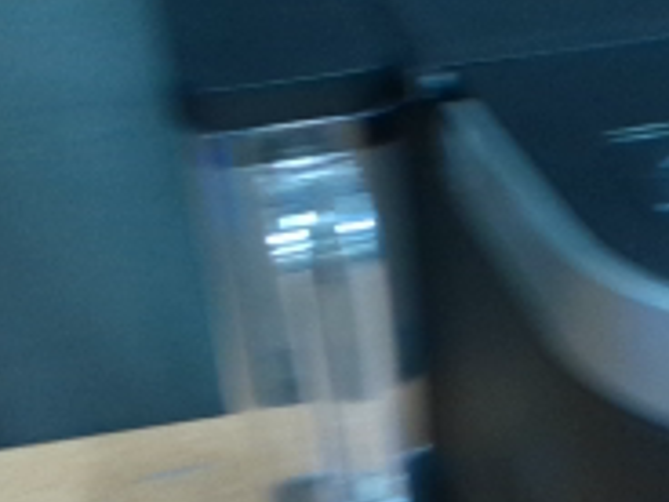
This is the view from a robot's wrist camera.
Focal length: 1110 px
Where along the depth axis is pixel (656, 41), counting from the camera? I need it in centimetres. 35.8
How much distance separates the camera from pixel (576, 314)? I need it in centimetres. 26.3
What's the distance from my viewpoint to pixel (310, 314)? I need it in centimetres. 35.7
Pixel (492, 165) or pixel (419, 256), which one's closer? pixel (492, 165)
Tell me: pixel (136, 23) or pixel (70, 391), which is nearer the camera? pixel (136, 23)
